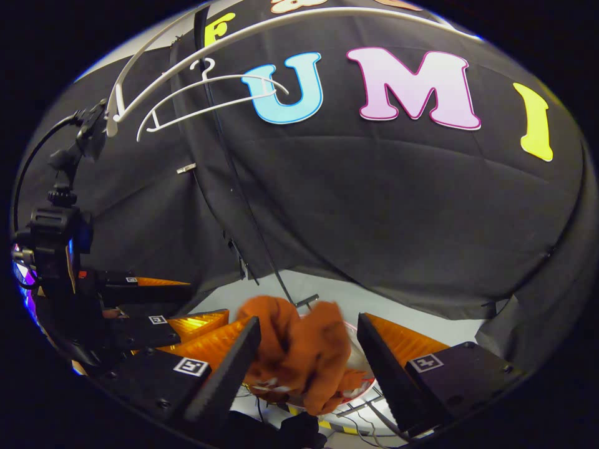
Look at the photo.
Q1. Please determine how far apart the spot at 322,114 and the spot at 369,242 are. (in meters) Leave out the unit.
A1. 0.552

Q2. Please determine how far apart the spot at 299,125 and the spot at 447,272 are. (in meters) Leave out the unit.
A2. 0.839

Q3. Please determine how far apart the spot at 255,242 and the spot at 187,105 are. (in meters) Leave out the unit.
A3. 0.980

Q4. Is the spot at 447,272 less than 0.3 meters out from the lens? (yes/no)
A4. No.

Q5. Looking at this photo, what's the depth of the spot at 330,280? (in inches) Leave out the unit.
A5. 45.5

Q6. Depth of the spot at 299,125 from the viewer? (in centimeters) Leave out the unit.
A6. 58.6

